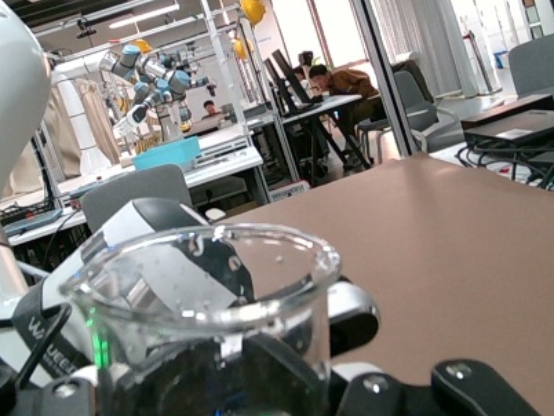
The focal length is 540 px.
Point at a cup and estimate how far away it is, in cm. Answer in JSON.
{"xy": [207, 316], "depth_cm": 9.7}
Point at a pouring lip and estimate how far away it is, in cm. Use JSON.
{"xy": [237, 318], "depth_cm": 9.6}
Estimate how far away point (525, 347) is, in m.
0.501
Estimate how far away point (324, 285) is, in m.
0.108
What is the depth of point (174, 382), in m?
0.096
